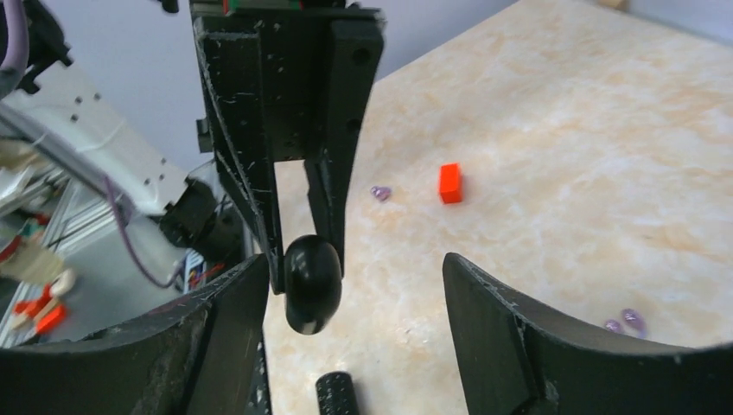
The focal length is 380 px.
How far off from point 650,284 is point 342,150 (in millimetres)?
339

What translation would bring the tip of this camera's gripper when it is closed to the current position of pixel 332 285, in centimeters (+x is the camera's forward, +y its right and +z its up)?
(0.5, -1.0, -1.1)

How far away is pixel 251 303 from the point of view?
12.1cm

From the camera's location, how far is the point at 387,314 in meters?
0.436

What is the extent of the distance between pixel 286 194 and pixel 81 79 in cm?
32.9

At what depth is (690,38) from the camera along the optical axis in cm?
50.9

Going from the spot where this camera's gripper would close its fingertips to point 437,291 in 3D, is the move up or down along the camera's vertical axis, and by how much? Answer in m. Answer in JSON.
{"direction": "down", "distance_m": 0.073}

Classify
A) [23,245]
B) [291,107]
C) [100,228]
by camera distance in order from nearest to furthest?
[291,107]
[23,245]
[100,228]

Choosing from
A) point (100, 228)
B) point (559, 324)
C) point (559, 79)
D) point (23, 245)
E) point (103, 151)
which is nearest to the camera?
point (559, 324)

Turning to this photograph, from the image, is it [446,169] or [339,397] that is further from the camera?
[446,169]

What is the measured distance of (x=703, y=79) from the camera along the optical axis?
1.511 ft

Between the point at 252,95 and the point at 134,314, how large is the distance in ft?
2.021

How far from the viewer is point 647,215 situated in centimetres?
38.5

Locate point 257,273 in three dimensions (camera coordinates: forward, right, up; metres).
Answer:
(0.128, -0.038, -0.022)

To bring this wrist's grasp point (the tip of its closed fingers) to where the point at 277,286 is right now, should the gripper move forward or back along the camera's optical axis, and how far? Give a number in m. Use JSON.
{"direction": "forward", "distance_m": 0.029}

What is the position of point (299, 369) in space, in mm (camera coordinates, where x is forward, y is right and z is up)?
(437, -79, -187)

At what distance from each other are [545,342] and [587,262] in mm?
370

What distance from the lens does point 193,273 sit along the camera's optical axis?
618 mm

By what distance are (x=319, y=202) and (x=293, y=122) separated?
4.3cm

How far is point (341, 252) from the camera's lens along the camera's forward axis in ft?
0.609

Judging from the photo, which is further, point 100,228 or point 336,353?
point 100,228

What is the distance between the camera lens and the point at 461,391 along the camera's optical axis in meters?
0.354

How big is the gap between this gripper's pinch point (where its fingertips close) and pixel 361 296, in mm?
328

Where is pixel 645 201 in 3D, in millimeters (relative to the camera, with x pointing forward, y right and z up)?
(395, 297, 9)

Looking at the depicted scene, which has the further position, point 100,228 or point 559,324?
point 100,228

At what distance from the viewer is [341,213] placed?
0.597 feet

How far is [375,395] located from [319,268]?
288 mm
